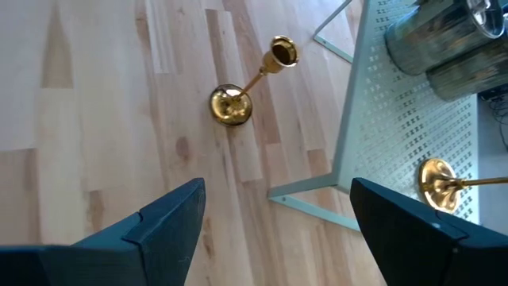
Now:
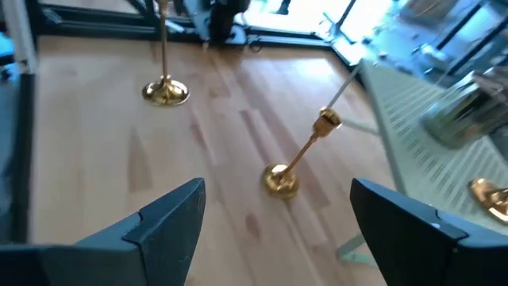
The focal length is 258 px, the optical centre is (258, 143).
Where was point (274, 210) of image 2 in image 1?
[213, 138]
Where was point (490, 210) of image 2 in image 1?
[425, 193]
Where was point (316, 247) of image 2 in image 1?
[247, 182]
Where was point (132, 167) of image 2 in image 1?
[49, 56]
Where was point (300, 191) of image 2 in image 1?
[249, 122]
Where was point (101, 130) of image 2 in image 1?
out of view
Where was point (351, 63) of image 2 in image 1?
out of view
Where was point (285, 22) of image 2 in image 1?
out of view
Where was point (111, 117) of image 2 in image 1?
out of view
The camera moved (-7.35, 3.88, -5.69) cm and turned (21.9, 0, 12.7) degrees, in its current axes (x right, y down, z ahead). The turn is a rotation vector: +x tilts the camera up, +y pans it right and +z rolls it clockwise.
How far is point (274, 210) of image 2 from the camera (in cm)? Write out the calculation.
Same point in image 1: (213, 138)
Lens distortion: small
With the camera's turn undone = (213, 138) rotated by (-21.9, 0, -12.7) degrees = (221, 251)
Disparity in x = 221 - 274 = -53 px
Pixels from centre = 221 - 258 = -37 px
Depth = (focal length × move right - pixels from centre × move ahead) / disparity = (258 × (-7.35) - (-37) × (-5.69)) / (-53) = (-1896.3 - 210.53) / (-53) = -2106.83 / (-53) = 39.8 cm
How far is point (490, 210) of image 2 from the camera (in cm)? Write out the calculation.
Same point in image 1: (425, 193)
Lens distortion: small
With the camera's turn undone = (425, 193) rotated by (-21.9, 0, -12.7) degrees = (467, 262)
Disparity in y = 262 - 210 = 52 px
Pixels from centre = 262 - 143 = 119 px
Depth = (focal length × move down - pixels from centre × move ahead) / disparity = (258 × 3.88 - 119 × (-5.69)) / 52 = (1001.04 - (-677.11)) / 52 = 1678.15 / 52 = 32.3 cm
